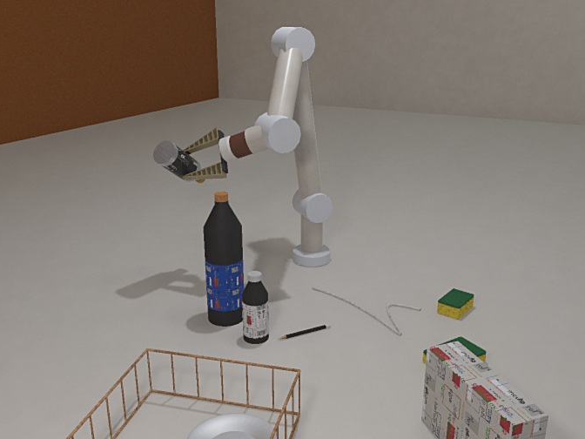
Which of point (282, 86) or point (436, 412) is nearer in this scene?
point (436, 412)

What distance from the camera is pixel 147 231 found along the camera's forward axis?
2.001 m

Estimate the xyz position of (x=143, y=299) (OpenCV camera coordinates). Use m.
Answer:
(-0.383, 0.204, 1.529)

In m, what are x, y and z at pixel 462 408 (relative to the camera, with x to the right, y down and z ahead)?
(0.269, 0.299, 0.949)

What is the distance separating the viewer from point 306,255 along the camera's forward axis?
67.33 inches

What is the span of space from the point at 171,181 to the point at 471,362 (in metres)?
1.840

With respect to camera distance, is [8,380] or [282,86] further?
[282,86]

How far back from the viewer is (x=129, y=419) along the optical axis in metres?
1.072

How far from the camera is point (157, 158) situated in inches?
56.67

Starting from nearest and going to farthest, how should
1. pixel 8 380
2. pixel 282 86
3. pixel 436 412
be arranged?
pixel 436 412 < pixel 8 380 < pixel 282 86

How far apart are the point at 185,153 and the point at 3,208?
1.124 meters

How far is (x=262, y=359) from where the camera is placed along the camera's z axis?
1.266m

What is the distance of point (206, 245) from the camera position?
4.419 feet

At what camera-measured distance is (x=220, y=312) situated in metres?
1.385

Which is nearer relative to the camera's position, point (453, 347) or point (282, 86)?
point (453, 347)

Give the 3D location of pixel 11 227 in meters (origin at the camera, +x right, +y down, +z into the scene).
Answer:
(-0.959, 0.028, 2.036)

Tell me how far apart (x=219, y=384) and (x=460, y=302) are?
2.012ft

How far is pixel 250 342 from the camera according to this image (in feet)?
4.344

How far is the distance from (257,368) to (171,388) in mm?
179

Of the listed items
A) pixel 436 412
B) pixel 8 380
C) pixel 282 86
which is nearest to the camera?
pixel 436 412

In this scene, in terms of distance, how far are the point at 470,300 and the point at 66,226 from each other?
1.352 metres

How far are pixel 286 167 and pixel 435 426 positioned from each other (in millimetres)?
1891

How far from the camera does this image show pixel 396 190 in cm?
244.9
